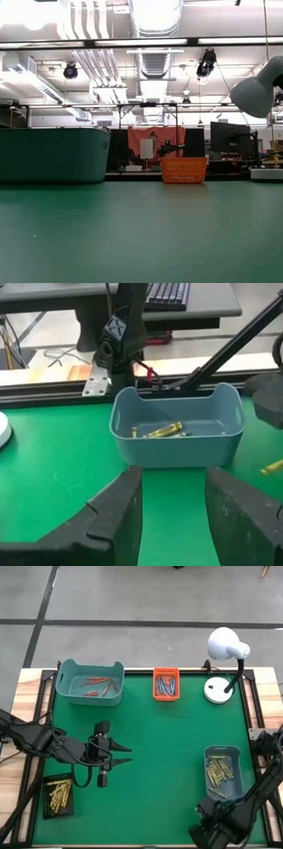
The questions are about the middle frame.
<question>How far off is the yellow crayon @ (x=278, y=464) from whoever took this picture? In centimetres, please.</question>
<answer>46.7 cm, roughly.</answer>
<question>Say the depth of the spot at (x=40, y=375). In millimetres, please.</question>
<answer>The spot at (x=40, y=375) sits about 787 mm away.</answer>
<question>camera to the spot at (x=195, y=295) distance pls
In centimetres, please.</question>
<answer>Estimated at 101.1 cm.</answer>
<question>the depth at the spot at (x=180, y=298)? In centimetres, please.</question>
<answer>I'd say 92.5 cm.</answer>
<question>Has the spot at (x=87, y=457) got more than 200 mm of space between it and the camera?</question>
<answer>yes</answer>
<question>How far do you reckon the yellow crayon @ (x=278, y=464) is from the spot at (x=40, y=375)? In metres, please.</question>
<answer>Somewhere around 0.592 m.</answer>
